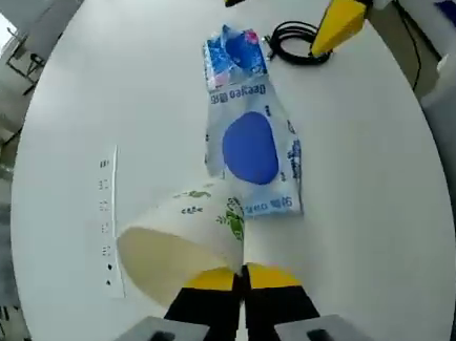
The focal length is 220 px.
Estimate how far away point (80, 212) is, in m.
0.361
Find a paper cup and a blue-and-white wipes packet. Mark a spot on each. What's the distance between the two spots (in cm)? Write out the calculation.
Paper cup: pixel (190, 235), depth ≈ 9.5 cm
Blue-and-white wipes packet: pixel (253, 151), depth ≈ 31.2 cm
Gap in the image plane ≈ 6.6 cm
Depth gap = 31.2 - 9.5 = 21.7 cm
Total distance = sqrt(gap in the image plane^2 + depth gap^2) = sqrt(6.6^2 + 21.7^2) = 22.7 cm
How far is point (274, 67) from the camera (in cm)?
36.0
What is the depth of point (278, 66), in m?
0.359
